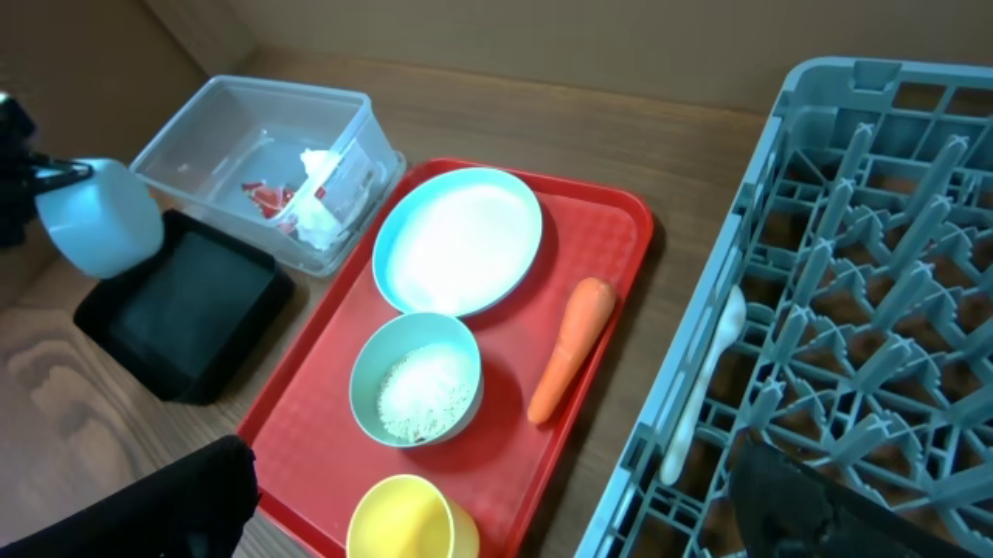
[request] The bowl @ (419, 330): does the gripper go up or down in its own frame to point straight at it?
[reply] down
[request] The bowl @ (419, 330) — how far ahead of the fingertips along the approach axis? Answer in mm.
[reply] approx. 324 mm
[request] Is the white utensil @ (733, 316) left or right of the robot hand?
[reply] right
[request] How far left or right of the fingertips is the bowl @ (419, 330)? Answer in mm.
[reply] 67 mm left
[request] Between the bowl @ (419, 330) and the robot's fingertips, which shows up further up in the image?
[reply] the bowl @ (419, 330)
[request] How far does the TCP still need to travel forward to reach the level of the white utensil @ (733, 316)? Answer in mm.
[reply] approx. 253 mm
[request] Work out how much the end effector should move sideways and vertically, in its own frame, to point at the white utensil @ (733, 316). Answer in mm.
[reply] 176 mm right; 108 mm down
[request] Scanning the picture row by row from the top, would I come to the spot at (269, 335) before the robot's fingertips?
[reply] yes
